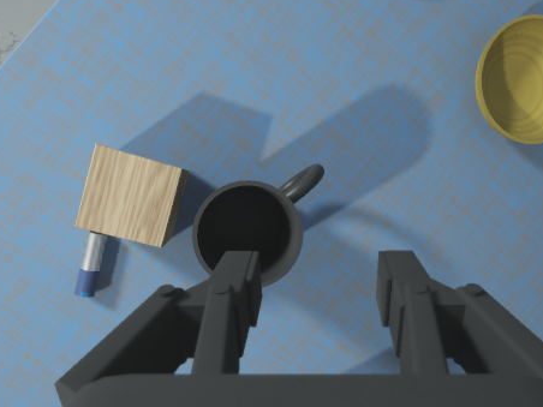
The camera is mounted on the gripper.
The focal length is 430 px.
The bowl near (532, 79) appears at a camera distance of 14.8 in.
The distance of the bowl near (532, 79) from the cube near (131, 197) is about 14.0 in.
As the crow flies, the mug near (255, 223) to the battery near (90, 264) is 5.1 in.
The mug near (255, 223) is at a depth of 14.0 in.
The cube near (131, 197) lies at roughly 11.6 in from the camera.
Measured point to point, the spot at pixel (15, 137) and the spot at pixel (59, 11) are 3.9 in apart.
